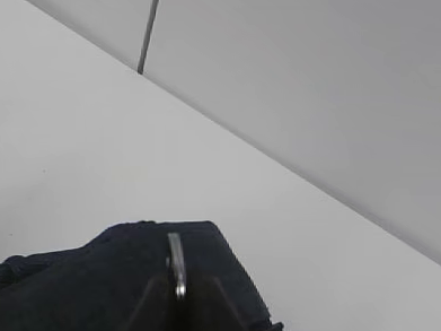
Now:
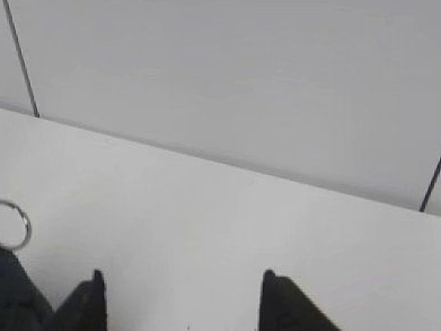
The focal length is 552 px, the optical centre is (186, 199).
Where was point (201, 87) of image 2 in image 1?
[353, 110]
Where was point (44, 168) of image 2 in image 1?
[139, 136]
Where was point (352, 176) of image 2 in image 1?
out of view
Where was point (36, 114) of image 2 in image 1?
[140, 70]
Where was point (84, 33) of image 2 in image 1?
[245, 7]
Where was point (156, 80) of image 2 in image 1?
[303, 85]
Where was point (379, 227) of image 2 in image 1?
out of view
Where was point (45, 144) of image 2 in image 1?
[143, 107]
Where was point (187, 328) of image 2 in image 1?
out of view
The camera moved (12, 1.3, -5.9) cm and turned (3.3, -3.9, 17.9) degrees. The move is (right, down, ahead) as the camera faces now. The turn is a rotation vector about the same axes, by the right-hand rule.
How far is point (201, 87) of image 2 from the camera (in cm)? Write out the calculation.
In image 1: (353, 110)
Lens distortion: small
With the camera's turn undone = (353, 110) rotated by (-3.3, 3.9, -17.9) degrees = (361, 87)
Shift in x = 361 - 201 = 160 px
Pixels from centre = 361 - 186 = 175 px
Depth = (focal length × move right - pixels from centre × move ahead) / shift = (552 × 12 - 175 × (-5.9)) / 160 = (6624 - (-1032.5)) / 160 = 7656.5 / 160 = 47.9 cm
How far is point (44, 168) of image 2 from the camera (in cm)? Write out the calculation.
In image 1: (139, 136)
Lens distortion: small
With the camera's turn undone = (139, 136) rotated by (-3.3, 3.9, -17.9) degrees = (164, 179)
Shift in x = 164 - 44 = 120 px
Pixels from centre = 164 - 186 = -22 px
Depth = (focal length × move right - pixels from centre × move ahead) / shift = (552 × 12 - (-22) × (-5.9)) / 120 = (6624 - 129.8) / 120 = 6494.2 / 120 = 54.1 cm
